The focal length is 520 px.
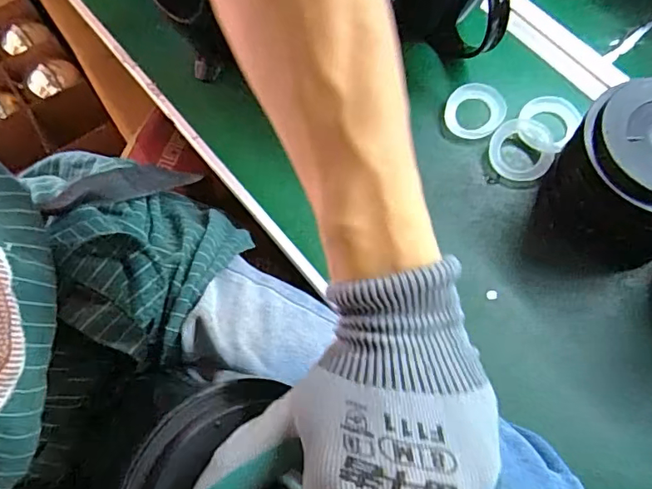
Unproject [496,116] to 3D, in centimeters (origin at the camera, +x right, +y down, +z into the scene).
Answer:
(17.1, -12.8, 51.9)

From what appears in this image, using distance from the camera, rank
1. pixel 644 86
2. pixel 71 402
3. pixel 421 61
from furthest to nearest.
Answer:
pixel 421 61, pixel 644 86, pixel 71 402

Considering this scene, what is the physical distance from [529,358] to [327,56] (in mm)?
342

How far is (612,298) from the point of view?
459mm

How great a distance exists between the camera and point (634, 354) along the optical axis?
1.463 feet

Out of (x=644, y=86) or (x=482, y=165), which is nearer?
(x=644, y=86)

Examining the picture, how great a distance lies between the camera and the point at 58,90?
87.4 centimetres

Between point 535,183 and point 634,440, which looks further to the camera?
point 535,183

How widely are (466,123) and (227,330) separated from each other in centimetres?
31.2

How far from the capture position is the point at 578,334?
452mm

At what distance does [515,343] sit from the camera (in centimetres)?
45.0

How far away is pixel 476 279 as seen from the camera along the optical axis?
0.469 m

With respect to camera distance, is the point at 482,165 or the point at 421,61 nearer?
the point at 482,165

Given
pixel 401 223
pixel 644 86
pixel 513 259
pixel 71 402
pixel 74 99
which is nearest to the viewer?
pixel 401 223

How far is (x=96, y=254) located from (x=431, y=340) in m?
0.250

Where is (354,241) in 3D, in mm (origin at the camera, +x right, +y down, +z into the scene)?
(13, -1, 229)

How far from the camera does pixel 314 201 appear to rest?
23.2cm

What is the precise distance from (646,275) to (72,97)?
0.861m

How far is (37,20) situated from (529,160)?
0.870 metres

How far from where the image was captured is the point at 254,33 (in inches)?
9.04

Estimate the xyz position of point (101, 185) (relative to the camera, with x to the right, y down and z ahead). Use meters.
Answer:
(-0.171, -0.045, 0.395)

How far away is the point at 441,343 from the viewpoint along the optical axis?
23.0cm

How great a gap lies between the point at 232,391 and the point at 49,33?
2.942 ft
